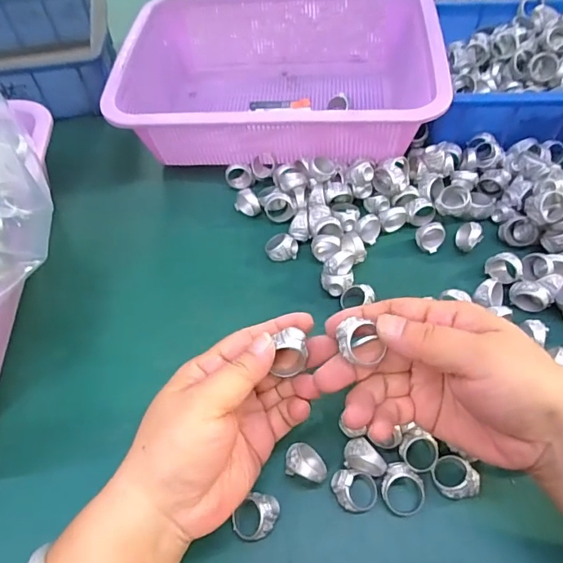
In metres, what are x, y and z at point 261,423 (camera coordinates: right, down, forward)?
(-0.012, 0.082, 0.271)

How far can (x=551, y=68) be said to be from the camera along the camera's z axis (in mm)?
447

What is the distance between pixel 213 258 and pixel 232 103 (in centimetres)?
20.8

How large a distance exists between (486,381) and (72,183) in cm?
41.8

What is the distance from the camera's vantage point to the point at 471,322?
244mm

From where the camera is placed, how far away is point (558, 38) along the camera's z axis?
465mm

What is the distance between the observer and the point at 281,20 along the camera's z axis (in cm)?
55.4

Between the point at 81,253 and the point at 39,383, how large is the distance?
126 mm

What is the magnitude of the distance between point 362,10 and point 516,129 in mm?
238

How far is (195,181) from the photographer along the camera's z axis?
46.4 centimetres

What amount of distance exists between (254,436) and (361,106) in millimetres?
375

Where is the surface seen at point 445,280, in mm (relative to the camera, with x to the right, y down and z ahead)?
(135, -1, 386)

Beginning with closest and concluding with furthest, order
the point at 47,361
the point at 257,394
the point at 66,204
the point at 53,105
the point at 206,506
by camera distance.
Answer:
the point at 206,506 → the point at 257,394 → the point at 47,361 → the point at 66,204 → the point at 53,105

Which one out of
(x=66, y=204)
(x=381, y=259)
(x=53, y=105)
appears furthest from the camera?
(x=53, y=105)

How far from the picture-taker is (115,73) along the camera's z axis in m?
0.43

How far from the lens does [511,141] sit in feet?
1.46

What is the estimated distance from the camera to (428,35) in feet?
1.44

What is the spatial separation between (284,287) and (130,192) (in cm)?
19.3

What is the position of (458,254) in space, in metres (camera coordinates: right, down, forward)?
(0.151, -0.023, 0.398)

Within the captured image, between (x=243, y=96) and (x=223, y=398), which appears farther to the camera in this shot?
(x=243, y=96)

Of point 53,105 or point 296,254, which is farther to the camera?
point 53,105

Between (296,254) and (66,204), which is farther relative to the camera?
(66,204)

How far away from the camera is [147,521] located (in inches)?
8.60
